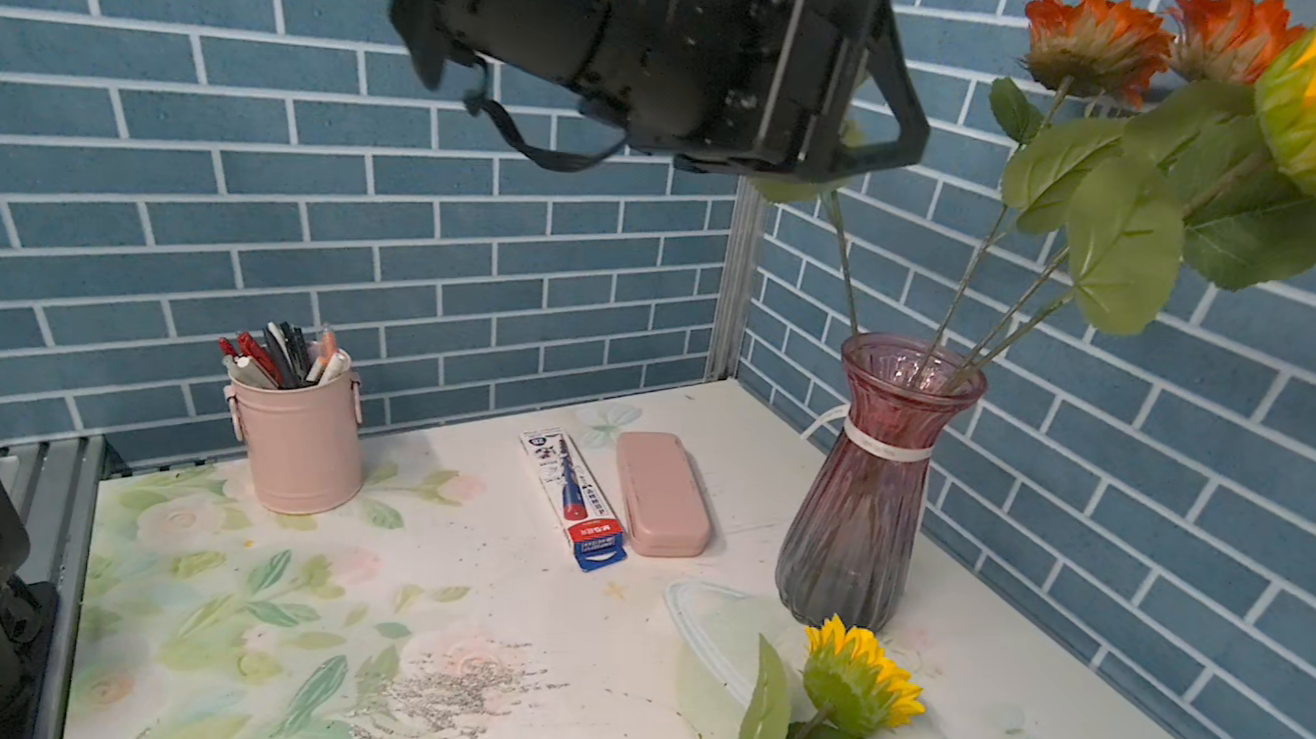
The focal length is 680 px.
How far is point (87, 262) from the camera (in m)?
0.572
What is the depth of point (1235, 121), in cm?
37.3
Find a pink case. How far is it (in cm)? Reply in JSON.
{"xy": [661, 491], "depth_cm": 64.4}
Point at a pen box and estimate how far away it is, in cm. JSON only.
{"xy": [576, 496], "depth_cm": 64.4}
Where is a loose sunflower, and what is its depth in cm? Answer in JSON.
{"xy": [863, 673], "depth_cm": 45.5}
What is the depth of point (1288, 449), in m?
0.452
